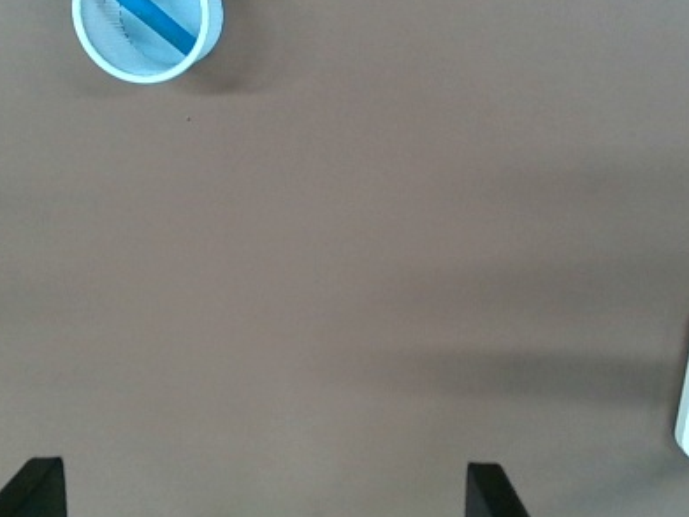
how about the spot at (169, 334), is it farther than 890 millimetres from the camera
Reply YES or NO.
NO
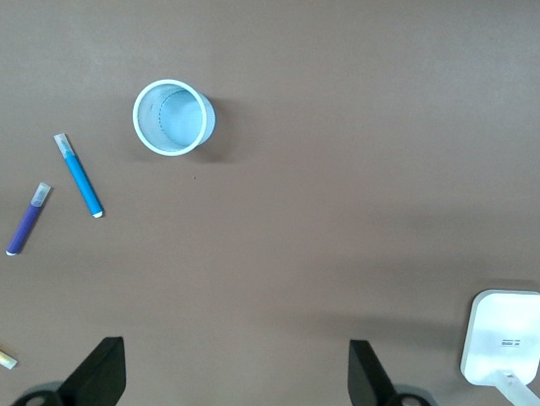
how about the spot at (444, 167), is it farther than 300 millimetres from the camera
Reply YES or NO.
YES
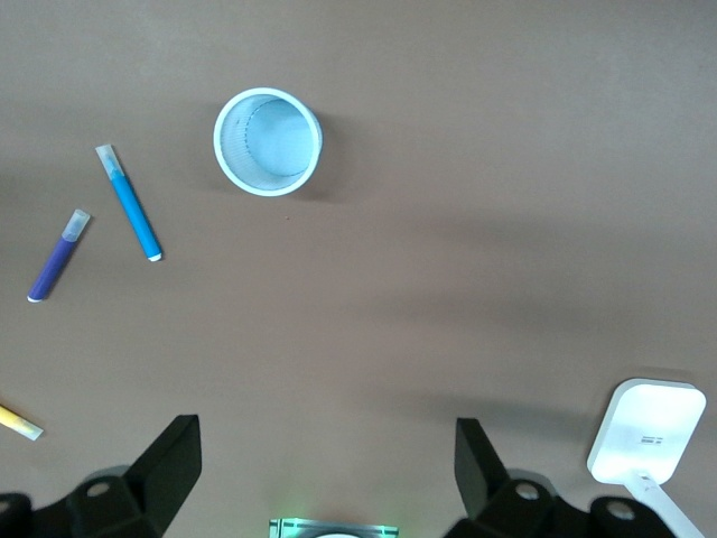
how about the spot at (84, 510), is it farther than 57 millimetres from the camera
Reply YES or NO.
YES
